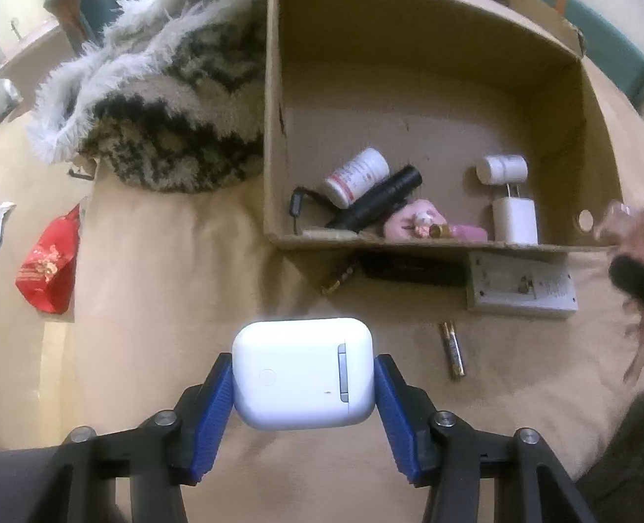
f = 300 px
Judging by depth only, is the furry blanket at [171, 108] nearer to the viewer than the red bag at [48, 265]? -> Yes.
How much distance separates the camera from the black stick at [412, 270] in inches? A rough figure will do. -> 8 inches.
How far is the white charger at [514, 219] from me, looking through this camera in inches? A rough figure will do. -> 9 inches.
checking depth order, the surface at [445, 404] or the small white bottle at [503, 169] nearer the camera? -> The surface at [445, 404].
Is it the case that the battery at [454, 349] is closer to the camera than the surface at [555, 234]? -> Yes.
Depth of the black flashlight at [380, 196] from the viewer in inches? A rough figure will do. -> 9 inches.
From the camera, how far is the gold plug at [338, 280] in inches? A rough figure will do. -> 8 inches.
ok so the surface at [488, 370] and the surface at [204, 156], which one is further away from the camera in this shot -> The surface at [204, 156].
